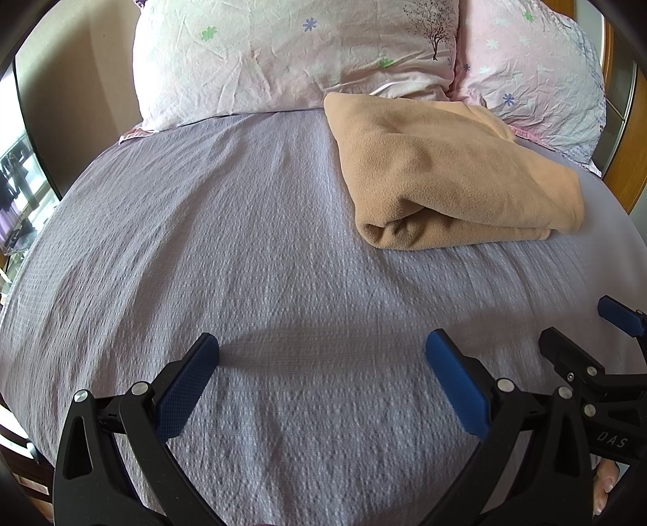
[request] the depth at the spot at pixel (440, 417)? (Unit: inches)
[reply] Its depth is about 3.8 inches.
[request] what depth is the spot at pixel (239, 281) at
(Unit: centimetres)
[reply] 14.6 centimetres, roughly.
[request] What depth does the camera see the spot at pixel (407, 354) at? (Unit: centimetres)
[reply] I'd say 11.9 centimetres.
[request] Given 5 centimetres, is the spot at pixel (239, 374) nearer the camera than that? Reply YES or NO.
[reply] NO
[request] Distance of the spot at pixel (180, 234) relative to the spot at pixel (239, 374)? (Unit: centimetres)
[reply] I get 11.8 centimetres.
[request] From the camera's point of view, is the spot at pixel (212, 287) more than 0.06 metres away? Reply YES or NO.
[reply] YES
